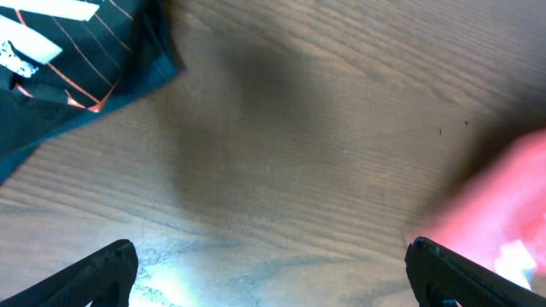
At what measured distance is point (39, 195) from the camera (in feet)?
0.702

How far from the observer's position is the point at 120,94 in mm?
209

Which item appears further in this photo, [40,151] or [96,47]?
[40,151]

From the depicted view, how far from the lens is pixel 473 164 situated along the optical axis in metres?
0.313

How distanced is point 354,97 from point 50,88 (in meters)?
0.244

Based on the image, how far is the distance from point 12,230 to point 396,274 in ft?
1.045

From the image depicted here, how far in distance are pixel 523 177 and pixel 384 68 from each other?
207 millimetres

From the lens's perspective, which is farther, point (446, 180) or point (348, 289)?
point (446, 180)

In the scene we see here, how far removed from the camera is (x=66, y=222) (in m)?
0.216

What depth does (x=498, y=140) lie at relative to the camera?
326 millimetres

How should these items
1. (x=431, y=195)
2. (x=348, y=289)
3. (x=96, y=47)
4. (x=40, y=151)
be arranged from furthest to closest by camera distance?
(x=431, y=195)
(x=348, y=289)
(x=40, y=151)
(x=96, y=47)

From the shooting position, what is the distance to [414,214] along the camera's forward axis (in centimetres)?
28.7

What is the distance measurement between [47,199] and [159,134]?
9.4 centimetres

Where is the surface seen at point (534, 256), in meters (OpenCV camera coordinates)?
(0.288, 0.113, 0.314)

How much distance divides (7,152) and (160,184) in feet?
0.318

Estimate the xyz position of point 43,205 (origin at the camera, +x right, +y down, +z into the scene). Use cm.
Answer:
(-17.2, 3.9, 21.4)

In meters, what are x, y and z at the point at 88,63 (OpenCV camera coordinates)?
(-0.094, -0.046, 0.145)

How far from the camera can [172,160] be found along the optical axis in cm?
24.0

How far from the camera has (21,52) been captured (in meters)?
0.124

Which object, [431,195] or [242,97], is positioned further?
[431,195]

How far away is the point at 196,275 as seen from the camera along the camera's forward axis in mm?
232

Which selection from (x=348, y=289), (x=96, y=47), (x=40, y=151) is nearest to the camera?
(x=96, y=47)

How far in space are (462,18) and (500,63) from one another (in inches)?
2.84
